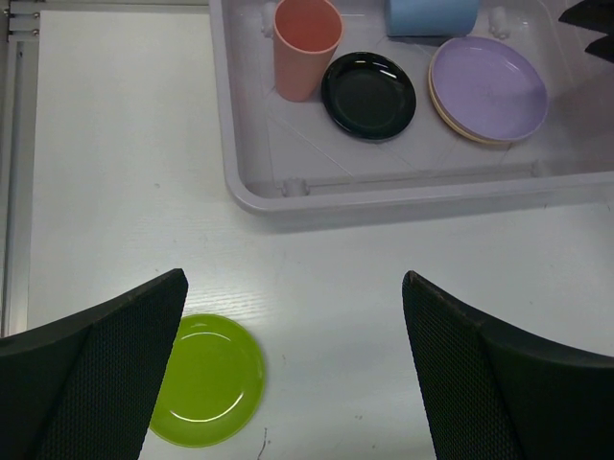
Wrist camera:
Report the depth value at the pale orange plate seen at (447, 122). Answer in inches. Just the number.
23.3
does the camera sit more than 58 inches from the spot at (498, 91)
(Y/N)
N
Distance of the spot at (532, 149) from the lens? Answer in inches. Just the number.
24.3
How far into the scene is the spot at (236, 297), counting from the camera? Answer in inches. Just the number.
19.3
